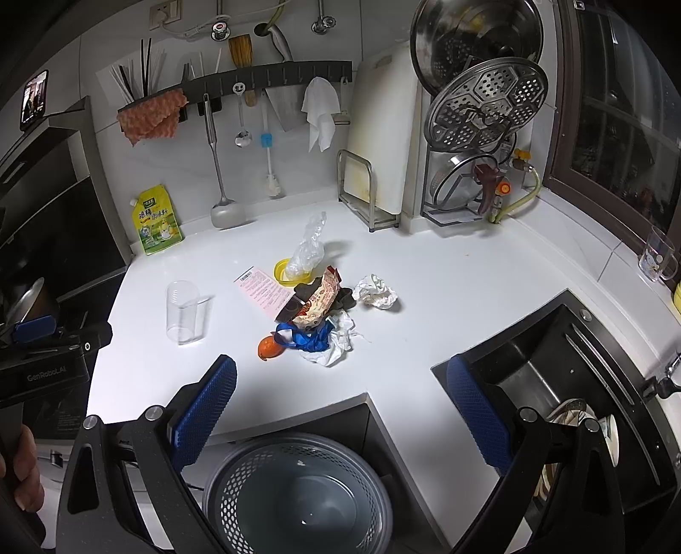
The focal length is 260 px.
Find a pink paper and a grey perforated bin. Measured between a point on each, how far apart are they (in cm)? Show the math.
Pink paper: pixel (256, 283), depth ≈ 46.6 cm
Grey perforated bin: pixel (287, 493), depth ≈ 44.5 cm
Difference across the image ≈ 46.4 cm
Depth difference = 46.6 - 44.5 = 2.1 cm
Straight-line distance = √(difference across the image² + depth difference²) = √(46.4² + 2.1²) = 46.4 cm
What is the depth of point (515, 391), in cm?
48.4
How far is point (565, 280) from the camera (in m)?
0.474
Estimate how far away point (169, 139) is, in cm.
47.9
